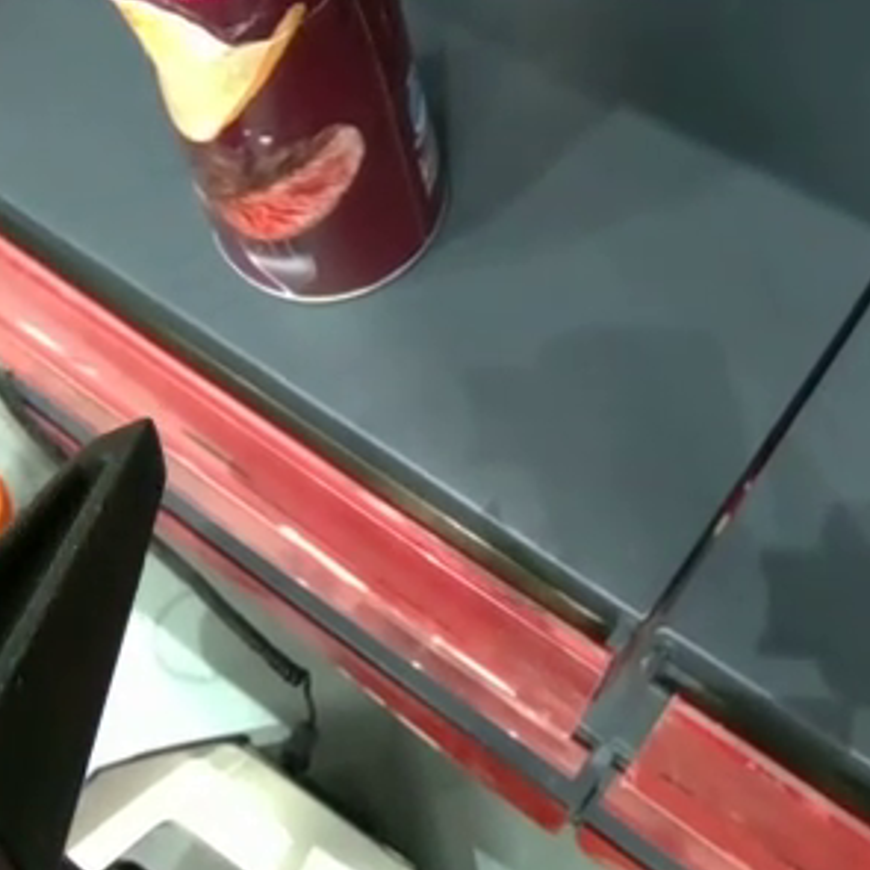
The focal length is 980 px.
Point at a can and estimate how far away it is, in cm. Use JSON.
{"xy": [269, 30], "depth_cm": 18.0}
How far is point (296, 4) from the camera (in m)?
0.178
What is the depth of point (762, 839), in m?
0.236
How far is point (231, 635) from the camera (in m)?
1.293
